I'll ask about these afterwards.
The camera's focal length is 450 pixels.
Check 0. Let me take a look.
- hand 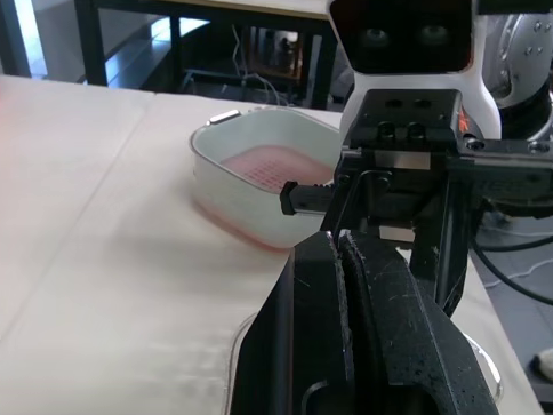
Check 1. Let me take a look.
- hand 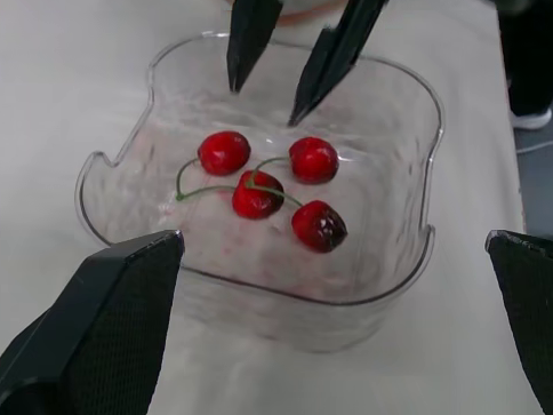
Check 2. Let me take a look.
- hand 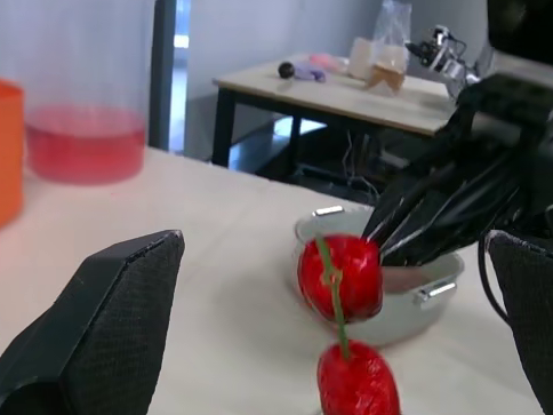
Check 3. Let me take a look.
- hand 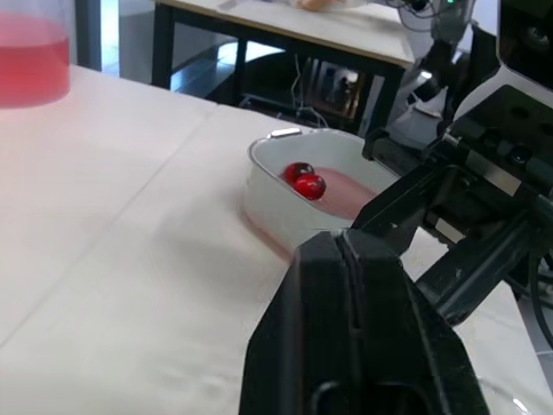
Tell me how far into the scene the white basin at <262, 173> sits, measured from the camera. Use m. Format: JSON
{"answer_m": 0.397}
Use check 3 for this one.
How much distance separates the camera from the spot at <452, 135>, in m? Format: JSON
{"answer_m": 0.154}
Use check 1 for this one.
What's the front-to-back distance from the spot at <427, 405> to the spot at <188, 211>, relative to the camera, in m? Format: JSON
{"answer_m": 0.067}
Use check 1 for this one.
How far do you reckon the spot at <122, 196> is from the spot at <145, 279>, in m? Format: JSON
{"answer_m": 0.205}
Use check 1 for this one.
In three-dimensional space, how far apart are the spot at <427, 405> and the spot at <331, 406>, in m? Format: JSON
{"answer_m": 0.045}
